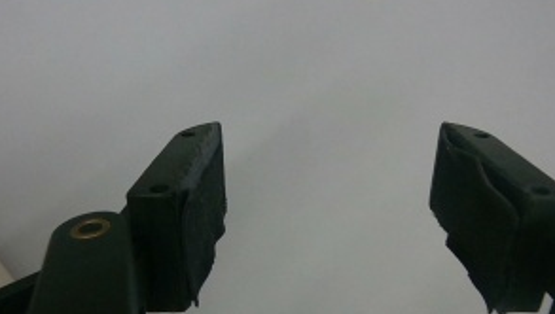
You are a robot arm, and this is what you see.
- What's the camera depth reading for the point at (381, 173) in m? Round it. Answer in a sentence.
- The camera is 0.23m from the point at (381, 173).
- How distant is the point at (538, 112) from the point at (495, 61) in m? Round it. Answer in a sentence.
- They're about 0.04m apart.
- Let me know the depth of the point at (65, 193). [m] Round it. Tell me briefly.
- 0.21m.
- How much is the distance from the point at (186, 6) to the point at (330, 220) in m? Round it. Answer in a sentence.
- I'd say 0.15m.
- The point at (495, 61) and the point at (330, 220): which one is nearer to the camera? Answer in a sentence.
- The point at (330, 220) is closest.
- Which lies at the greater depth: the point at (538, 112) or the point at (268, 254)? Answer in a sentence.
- I think the point at (538, 112).
